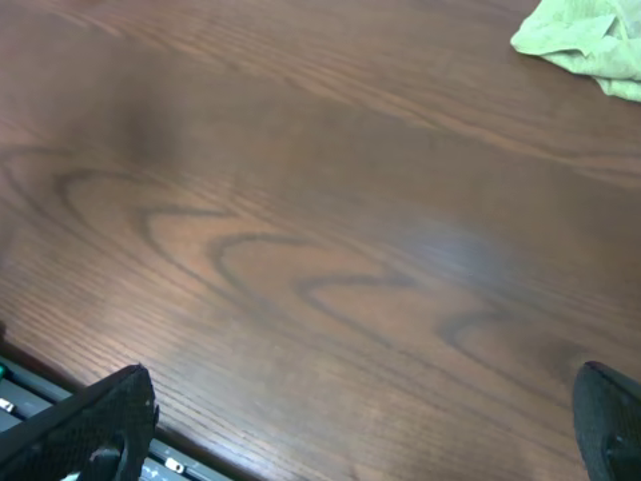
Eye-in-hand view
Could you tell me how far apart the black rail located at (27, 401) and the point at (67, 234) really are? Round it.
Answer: 0.17 meters
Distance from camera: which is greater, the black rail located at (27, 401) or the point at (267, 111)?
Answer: the point at (267, 111)
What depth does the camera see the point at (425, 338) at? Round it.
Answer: 0.38 meters
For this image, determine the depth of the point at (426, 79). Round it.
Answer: 0.51 meters
